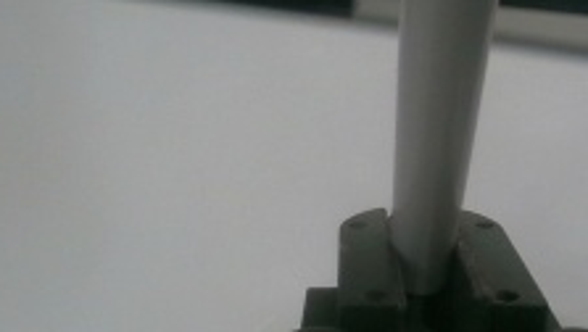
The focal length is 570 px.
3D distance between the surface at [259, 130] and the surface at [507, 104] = 8 cm
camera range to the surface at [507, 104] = 15 cm
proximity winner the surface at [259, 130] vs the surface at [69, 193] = The surface at [259, 130]
